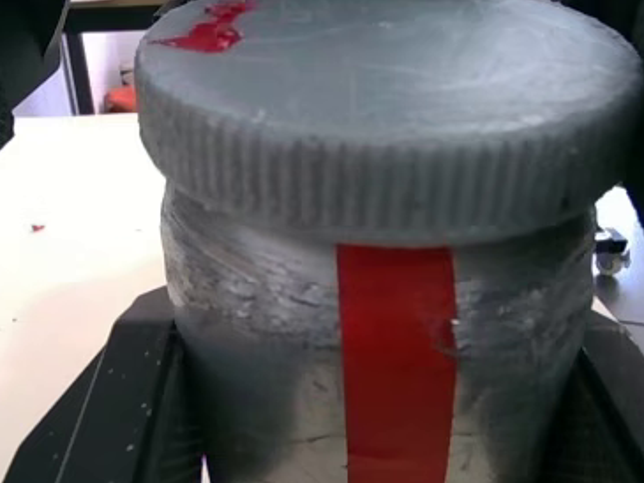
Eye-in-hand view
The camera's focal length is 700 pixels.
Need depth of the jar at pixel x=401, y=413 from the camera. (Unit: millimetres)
Approximately 63 mm
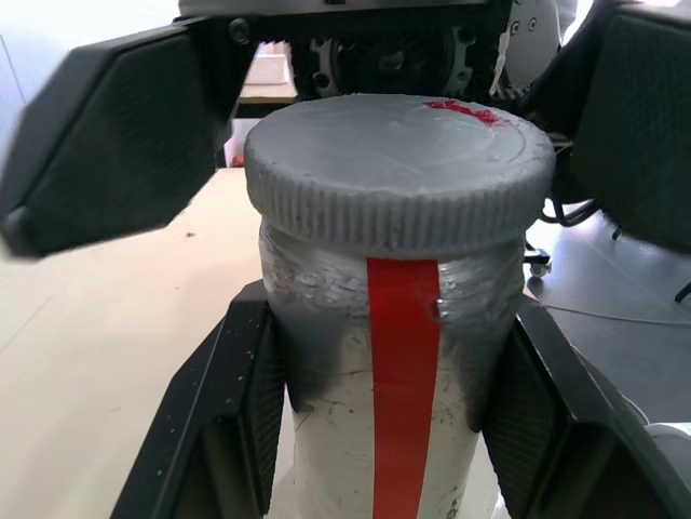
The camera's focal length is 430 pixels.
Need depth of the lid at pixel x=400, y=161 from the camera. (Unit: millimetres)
Approximately 60 mm
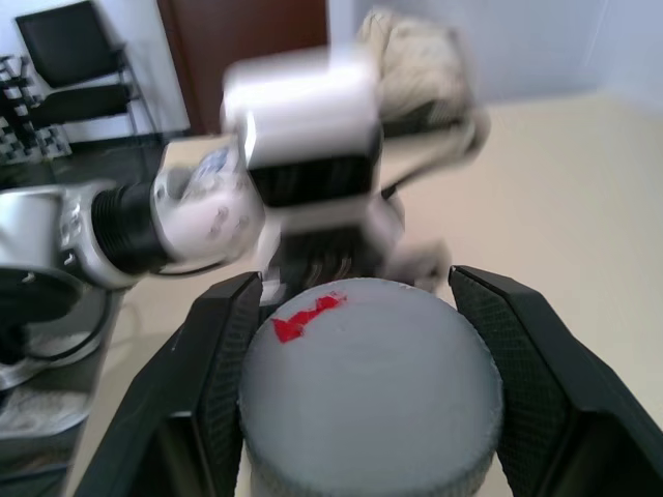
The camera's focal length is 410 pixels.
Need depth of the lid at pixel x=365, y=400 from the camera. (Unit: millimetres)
Approximately 71 mm
